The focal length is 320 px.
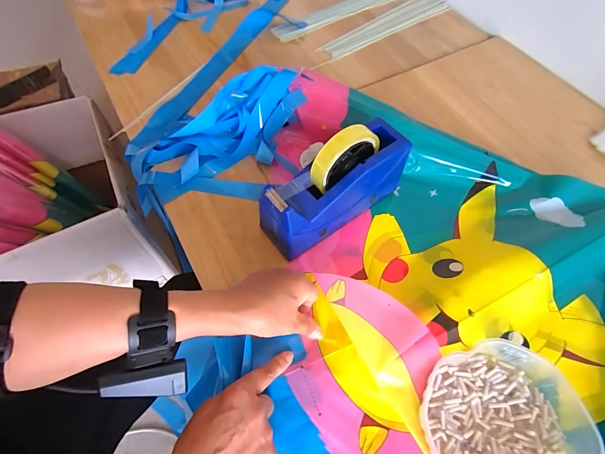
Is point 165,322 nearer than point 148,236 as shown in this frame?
Yes

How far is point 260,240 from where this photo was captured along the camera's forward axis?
43.7 centimetres

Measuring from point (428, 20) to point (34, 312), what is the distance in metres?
0.90

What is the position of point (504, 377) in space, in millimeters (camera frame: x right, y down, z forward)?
(218, 163, 335)

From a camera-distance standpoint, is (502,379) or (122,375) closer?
(122,375)

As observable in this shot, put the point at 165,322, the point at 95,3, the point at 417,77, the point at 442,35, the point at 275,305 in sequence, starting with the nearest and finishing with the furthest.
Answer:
1. the point at 165,322
2. the point at 275,305
3. the point at 417,77
4. the point at 442,35
5. the point at 95,3

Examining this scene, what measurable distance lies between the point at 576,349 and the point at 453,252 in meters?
0.17

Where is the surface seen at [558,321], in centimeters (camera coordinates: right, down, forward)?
(31.0, 11.5, 37.8)

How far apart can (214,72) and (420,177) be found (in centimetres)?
43.9

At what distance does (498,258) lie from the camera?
0.40 meters

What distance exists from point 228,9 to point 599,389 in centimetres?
95.8

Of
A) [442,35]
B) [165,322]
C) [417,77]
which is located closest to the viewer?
[165,322]

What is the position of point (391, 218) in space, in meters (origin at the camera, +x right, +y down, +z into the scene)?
(0.129, -0.011, 0.462)

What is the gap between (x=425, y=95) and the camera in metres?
0.62

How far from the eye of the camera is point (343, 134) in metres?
0.36

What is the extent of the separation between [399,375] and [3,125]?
3.012 ft

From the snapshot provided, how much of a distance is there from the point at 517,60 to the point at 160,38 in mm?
749

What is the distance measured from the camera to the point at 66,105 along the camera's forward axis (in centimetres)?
71.8

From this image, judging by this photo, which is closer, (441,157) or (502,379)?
(502,379)

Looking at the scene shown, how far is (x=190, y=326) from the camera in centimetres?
27.9

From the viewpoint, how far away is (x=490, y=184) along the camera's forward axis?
0.48m

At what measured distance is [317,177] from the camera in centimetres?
38.6

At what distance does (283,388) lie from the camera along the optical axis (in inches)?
13.43
